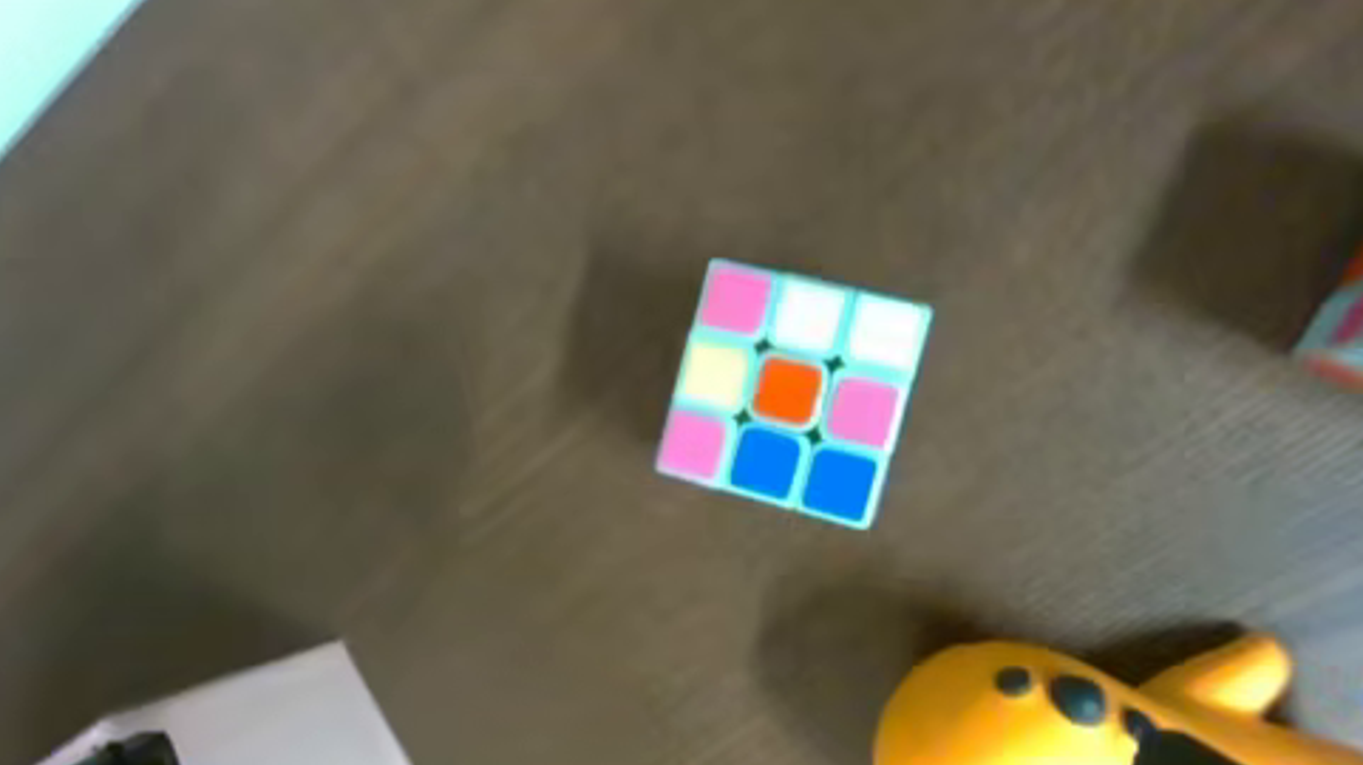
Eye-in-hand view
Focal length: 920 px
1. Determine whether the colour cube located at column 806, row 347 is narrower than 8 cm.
yes
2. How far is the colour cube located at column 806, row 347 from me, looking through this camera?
22.5 cm
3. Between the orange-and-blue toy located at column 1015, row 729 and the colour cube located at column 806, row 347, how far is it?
10.1 cm
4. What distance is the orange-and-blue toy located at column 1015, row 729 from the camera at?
20.7 cm
